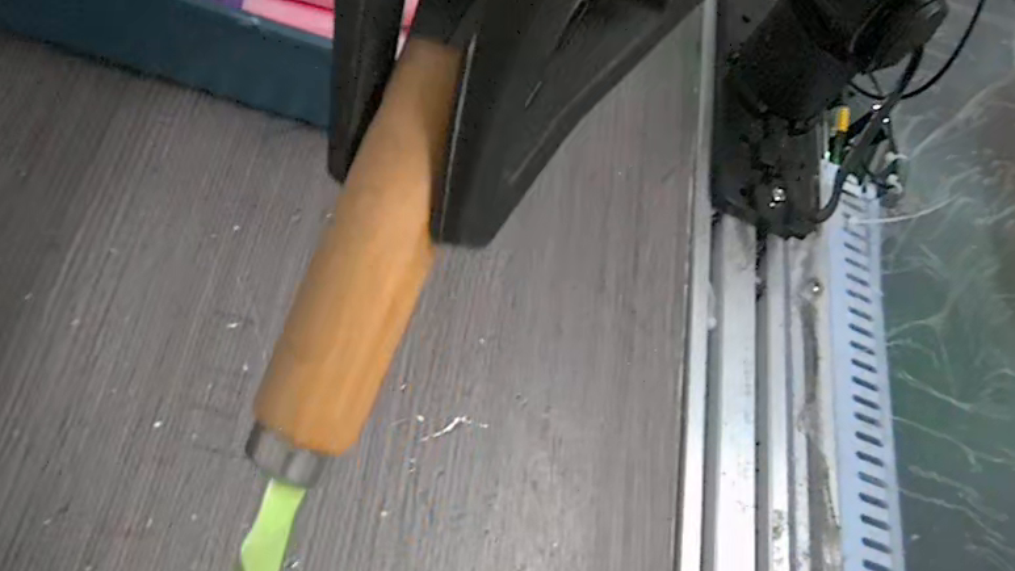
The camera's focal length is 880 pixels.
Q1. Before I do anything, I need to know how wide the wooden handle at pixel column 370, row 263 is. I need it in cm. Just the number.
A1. 2

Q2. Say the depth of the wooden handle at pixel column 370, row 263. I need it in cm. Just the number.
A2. 16

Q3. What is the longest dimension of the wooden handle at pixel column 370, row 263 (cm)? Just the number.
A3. 7

